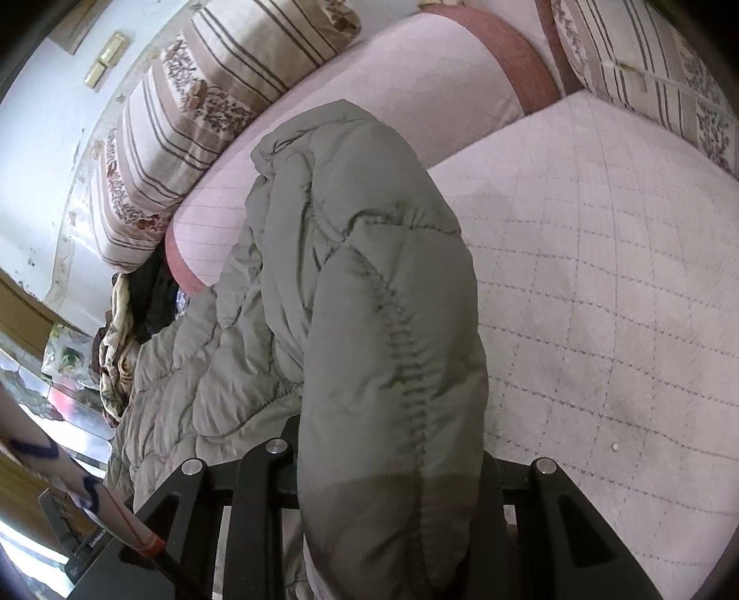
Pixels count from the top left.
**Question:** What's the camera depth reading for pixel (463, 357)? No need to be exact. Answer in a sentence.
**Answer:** It's about 75 mm away.

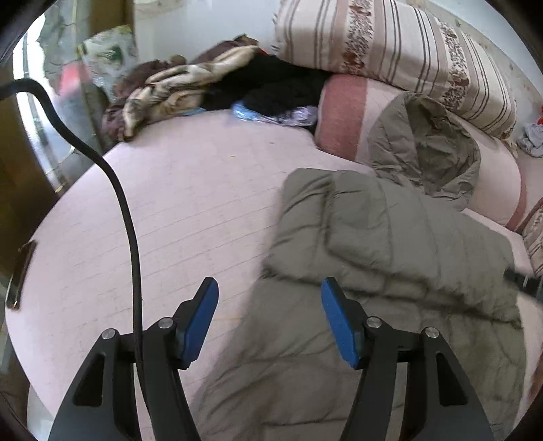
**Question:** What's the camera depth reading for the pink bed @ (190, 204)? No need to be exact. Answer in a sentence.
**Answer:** It's about 313 mm away.

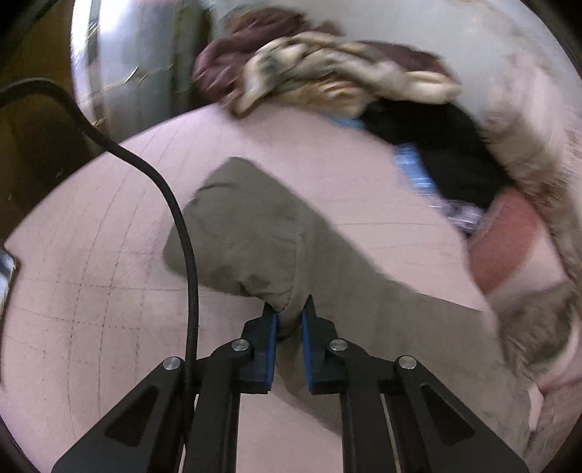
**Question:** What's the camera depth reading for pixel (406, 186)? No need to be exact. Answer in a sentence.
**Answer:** It's about 345 mm away.

